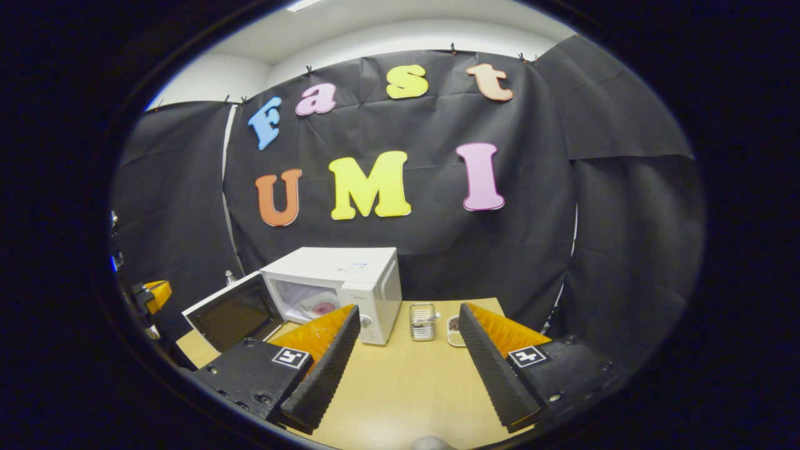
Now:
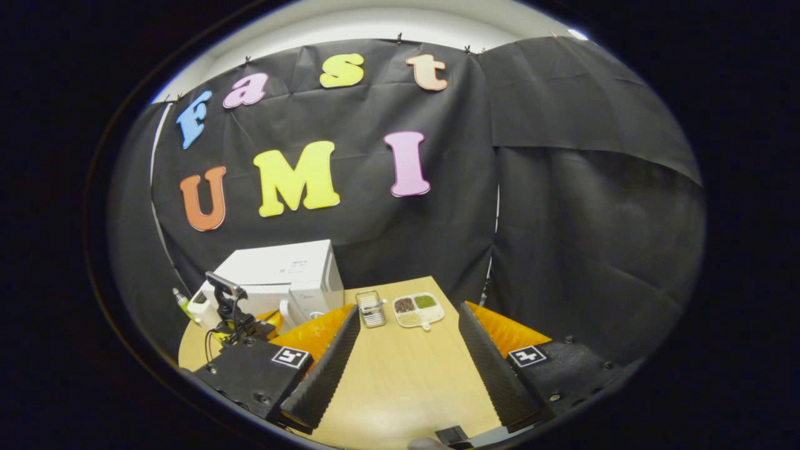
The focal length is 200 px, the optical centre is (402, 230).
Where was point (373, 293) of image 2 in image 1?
[429, 306]
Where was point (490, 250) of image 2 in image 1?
[563, 275]
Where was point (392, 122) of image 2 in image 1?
[463, 133]
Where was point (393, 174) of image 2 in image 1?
[466, 186]
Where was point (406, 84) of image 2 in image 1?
[472, 95]
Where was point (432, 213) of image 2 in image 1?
[506, 231]
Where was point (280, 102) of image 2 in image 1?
[351, 111]
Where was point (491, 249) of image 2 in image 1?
[564, 274]
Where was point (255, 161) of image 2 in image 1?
[330, 166]
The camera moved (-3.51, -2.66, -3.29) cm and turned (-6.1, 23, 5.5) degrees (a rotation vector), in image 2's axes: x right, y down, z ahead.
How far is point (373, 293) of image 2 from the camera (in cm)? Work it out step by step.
In image 1: (429, 306)
Lens distortion: too large to triangulate
Depth by eye ≈ 68.2 cm
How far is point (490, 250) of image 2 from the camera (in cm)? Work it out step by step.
In image 1: (563, 275)
Lens distortion: too large to triangulate
Depth by eye ≈ 104.4 cm
